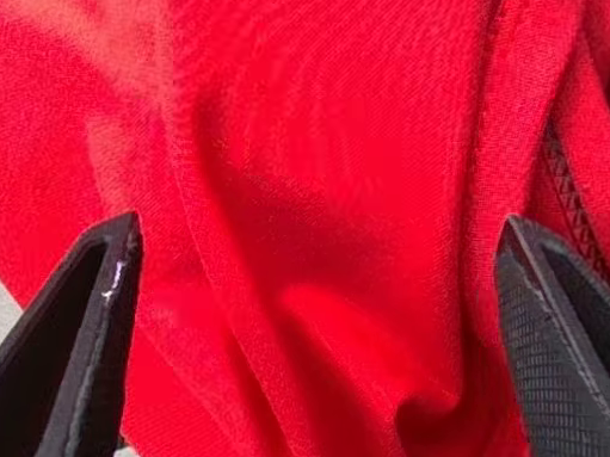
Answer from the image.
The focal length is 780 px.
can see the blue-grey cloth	false
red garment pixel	x=321, y=131
